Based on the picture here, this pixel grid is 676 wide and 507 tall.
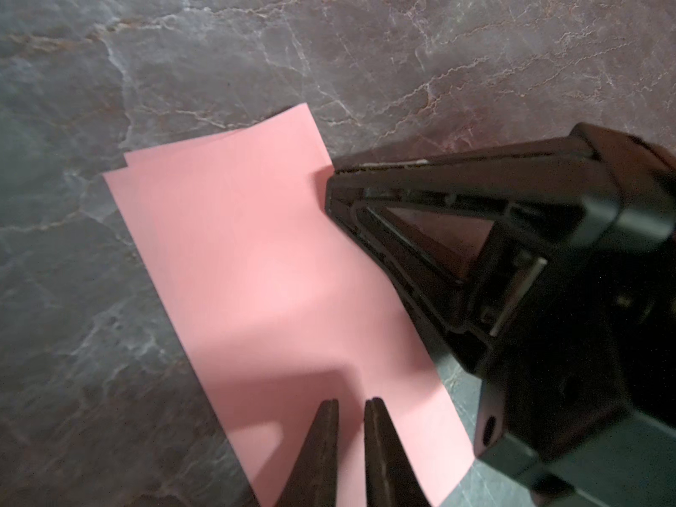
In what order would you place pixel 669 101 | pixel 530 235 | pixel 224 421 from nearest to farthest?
pixel 530 235, pixel 224 421, pixel 669 101

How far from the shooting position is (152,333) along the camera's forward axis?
9.0 centimetres

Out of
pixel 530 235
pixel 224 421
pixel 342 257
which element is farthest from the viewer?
pixel 342 257

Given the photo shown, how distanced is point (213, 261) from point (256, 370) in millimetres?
37

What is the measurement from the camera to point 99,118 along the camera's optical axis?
0.098 metres

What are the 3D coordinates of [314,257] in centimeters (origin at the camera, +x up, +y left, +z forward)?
(-0.1, 0.9, 11.1)

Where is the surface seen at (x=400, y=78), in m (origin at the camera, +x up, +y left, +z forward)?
(0.085, -0.033, 0.145)

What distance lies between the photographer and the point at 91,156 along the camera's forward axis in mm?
95

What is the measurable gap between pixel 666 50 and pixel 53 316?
0.507 m

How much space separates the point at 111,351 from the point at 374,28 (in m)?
0.172

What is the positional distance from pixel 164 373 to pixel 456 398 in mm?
107

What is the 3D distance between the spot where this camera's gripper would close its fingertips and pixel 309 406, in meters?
0.015

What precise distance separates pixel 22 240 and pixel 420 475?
14.6 cm

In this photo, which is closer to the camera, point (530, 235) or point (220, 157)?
point (530, 235)

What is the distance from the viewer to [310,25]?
0.439 feet

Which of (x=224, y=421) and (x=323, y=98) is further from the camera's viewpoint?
(x=323, y=98)

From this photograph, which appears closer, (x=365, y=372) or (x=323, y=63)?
(x=365, y=372)

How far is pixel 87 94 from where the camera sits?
0.098 meters

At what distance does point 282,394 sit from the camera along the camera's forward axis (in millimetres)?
97

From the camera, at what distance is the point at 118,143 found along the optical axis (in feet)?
0.321

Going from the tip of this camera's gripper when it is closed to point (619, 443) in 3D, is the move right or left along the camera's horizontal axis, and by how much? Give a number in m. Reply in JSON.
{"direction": "right", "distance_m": 0.043}

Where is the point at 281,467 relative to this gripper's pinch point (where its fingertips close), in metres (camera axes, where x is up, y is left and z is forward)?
(-0.014, 0.023, -0.003)

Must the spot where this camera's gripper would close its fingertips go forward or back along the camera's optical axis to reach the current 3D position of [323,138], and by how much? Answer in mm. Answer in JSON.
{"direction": "forward", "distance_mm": 28}

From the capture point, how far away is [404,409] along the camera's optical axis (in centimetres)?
10.9

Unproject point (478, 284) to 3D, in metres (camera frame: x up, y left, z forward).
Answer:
(-0.009, -0.043, 0.084)

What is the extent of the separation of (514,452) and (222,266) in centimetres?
9.7

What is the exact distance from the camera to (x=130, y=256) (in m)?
0.092
